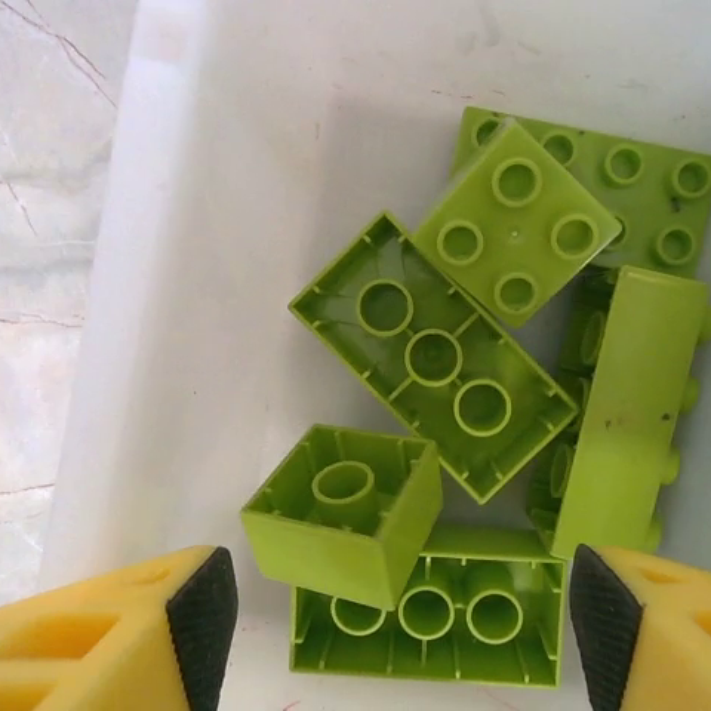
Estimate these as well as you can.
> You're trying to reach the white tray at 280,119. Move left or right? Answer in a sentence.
Relative to the gripper, the white tray at 280,119 is on the left.
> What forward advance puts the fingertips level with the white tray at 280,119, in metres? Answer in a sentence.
Along the gripper's pointing direction, the white tray at 280,119 lies ahead of the fingertips by 0.10m.
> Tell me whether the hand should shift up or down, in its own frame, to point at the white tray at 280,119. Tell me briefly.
The gripper should go up.
